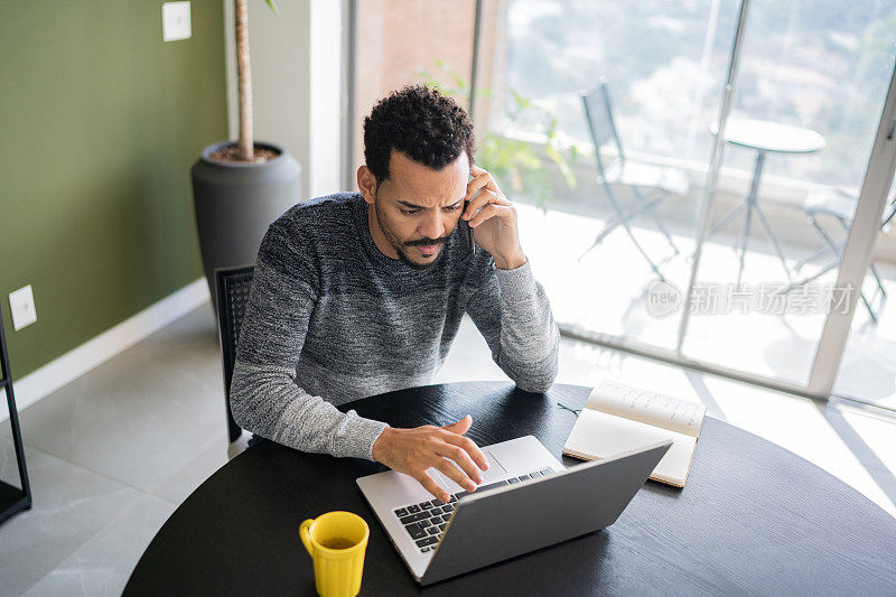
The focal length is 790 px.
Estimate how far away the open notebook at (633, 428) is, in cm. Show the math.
Endpoints: (578, 414), (695, 448)
Real size: about 22.3 cm
Size in pixels = sqrt((695 - 578)^2 + (448 - 414)^2) = 122 px
Distance = focal length * real size / size in pixels = 790 * 22.3 / 122 = 144.4 cm
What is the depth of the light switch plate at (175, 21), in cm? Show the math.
Endpoints: (176, 1), (176, 41)
Real size: about 15.1 cm
Size in pixels = 41 - 1 = 40 px
Distance = focal length * real size / size in pixels = 790 * 15.1 / 40 = 298.2 cm
